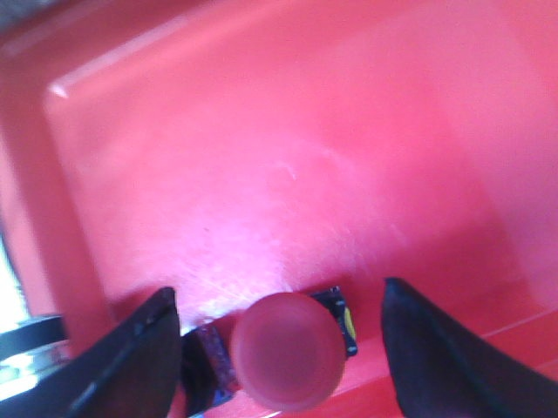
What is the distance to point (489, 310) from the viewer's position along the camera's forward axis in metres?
0.201

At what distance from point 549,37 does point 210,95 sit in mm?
176

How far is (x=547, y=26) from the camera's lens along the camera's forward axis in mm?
215

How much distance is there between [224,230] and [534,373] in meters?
0.174

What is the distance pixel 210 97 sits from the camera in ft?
0.793

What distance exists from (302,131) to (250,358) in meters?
0.126

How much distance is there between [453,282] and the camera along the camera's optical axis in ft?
0.675

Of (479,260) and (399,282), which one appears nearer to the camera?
(399,282)

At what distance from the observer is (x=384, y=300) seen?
11.1 cm

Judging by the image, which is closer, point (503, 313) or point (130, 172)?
point (503, 313)

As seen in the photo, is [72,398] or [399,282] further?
[399,282]

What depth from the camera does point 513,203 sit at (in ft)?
0.677

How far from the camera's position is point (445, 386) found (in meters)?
0.077

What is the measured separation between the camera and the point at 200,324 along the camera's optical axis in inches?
8.80

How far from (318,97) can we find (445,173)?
76 millimetres

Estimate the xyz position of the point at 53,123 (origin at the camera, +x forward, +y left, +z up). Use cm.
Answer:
(25.6, 13.2, 4.5)

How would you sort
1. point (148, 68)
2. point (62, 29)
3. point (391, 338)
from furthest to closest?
point (148, 68)
point (62, 29)
point (391, 338)

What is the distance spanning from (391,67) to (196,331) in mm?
165

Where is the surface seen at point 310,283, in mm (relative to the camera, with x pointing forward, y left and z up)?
(218, -18, -43)

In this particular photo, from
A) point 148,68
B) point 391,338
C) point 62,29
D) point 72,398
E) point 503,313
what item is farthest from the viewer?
point 148,68

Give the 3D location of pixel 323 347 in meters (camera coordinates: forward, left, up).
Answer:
(0.139, -0.015, -0.048)

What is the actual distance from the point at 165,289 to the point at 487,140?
6.91 inches

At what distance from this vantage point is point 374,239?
216 millimetres
